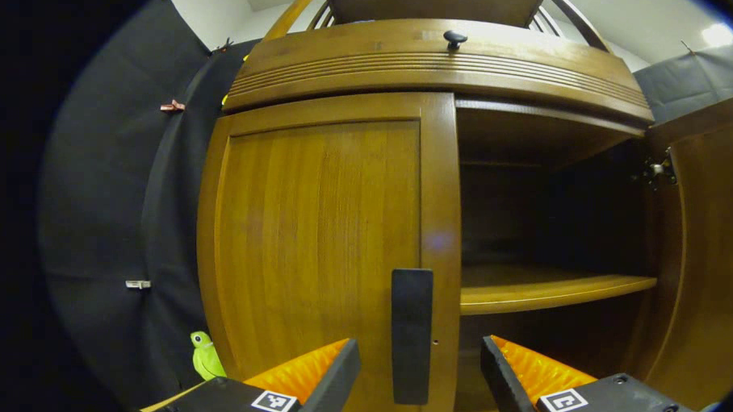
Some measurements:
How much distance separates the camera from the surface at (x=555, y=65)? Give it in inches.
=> I'd say 8.3 inches.
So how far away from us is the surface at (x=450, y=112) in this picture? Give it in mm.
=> 229 millimetres.
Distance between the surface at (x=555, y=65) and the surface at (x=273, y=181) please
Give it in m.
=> Somewhere around 0.367 metres.
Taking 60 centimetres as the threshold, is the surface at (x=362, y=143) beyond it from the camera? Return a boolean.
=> False
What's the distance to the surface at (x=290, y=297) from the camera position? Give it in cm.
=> Estimated at 24.2 centimetres.
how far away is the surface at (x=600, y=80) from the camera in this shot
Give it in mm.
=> It's about 193 millimetres away.
